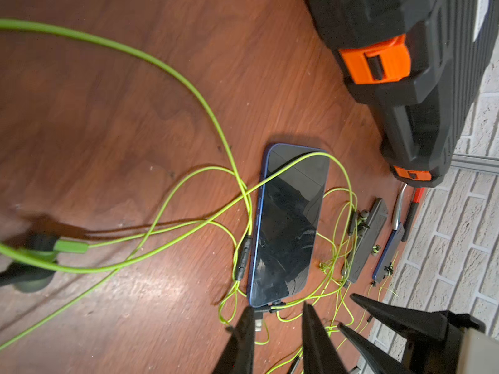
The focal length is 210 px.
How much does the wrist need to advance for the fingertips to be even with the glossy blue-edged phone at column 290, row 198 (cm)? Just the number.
10.8
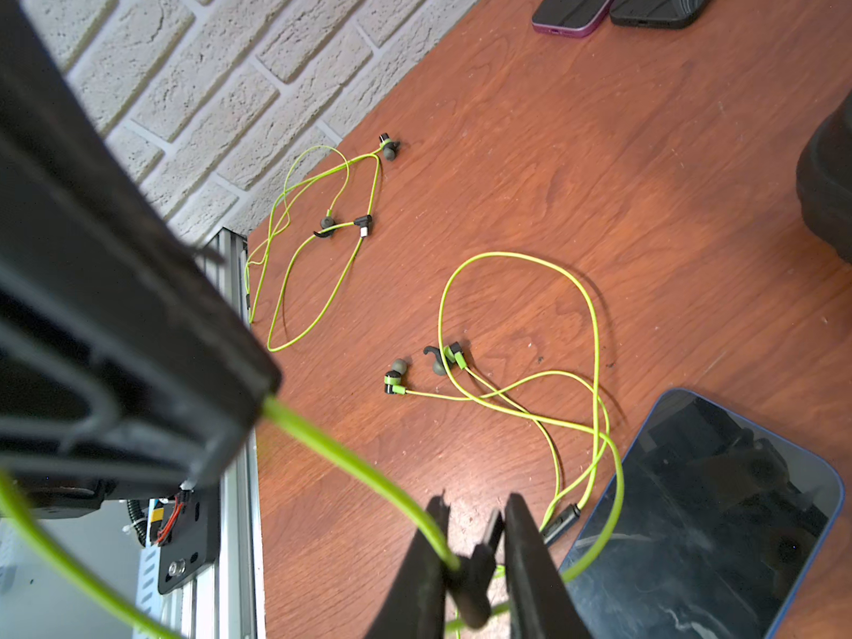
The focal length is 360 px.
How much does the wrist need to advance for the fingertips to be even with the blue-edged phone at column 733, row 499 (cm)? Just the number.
3.9
